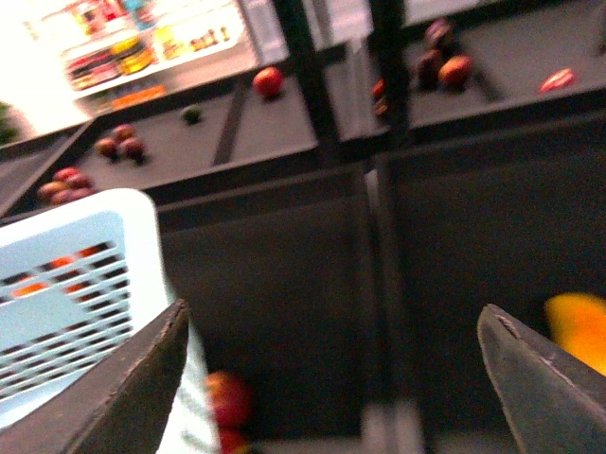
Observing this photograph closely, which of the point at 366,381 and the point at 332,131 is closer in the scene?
the point at 366,381

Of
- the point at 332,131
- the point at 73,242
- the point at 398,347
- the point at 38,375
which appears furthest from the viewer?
the point at 332,131

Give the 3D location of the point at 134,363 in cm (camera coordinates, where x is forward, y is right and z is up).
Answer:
(7.3, -3.3, -2.6)

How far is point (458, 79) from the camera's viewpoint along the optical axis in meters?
1.041

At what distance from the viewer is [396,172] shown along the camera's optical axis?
0.785 metres

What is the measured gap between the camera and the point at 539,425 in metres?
0.078

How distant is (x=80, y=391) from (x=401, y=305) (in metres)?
0.504

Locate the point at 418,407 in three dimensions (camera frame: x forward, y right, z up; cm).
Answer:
(45.7, 14.0, -21.5)

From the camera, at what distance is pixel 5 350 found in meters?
0.346

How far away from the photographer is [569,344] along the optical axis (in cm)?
43.8

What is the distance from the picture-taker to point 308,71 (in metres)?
0.711

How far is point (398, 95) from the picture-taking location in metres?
0.747

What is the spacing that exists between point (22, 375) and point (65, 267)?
163 millimetres

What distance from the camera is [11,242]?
263 millimetres

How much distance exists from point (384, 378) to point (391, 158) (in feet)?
1.507

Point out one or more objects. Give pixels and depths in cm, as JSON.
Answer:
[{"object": "basket wall", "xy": [77, 285], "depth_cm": 31.5}, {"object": "yellow fruit", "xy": [578, 326], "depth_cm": 44.7}]

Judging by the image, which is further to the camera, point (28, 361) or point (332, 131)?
point (332, 131)

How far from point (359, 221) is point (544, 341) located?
0.624 metres
